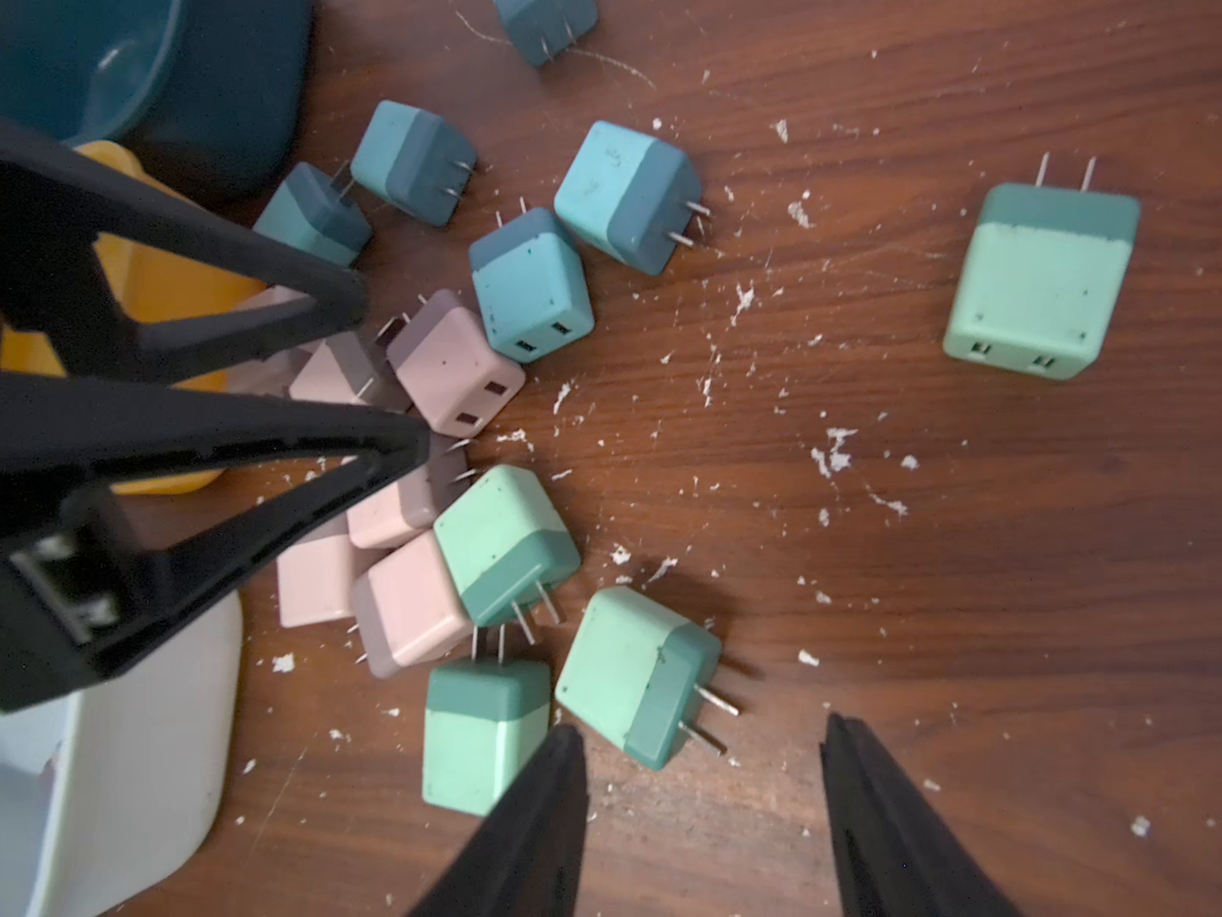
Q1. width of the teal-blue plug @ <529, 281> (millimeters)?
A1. Approximately 48 mm.

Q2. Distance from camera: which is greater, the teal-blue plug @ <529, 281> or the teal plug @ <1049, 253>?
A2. My answer is the teal-blue plug.

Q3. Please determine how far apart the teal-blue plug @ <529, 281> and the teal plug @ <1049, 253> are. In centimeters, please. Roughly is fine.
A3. Roughly 19 cm in a straight line.

